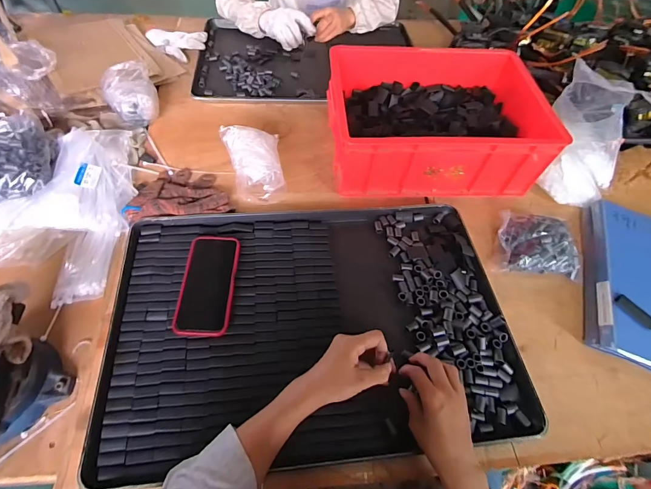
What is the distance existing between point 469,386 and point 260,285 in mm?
342

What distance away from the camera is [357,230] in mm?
643

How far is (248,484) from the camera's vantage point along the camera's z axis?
380mm

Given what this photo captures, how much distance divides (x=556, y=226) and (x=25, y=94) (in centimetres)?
112.0

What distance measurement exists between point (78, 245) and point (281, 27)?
26.68 inches

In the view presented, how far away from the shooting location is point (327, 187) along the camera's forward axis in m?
0.706

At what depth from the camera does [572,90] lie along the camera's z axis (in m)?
0.770

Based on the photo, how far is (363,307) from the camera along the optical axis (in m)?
0.565

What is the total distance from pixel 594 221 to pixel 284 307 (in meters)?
0.608

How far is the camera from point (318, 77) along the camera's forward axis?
2.889 ft

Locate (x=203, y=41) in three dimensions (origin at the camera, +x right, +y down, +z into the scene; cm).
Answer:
(-32.4, -53.7, 90.8)

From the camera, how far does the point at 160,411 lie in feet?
1.500

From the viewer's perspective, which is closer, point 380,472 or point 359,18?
point 380,472

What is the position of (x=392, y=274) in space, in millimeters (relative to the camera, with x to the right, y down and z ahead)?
(111, 50, 599)

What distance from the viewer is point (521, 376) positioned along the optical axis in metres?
0.520

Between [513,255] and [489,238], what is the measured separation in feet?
0.200

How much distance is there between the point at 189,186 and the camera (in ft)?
2.212

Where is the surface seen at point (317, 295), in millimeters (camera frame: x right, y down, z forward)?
(-14, 81, 569)

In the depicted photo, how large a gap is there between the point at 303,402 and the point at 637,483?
1.037 meters

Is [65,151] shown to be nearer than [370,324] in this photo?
No

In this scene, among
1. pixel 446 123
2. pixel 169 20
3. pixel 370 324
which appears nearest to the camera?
pixel 370 324

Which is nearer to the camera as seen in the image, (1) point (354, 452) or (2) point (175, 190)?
(1) point (354, 452)

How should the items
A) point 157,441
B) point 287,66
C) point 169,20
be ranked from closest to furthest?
1. point 157,441
2. point 287,66
3. point 169,20
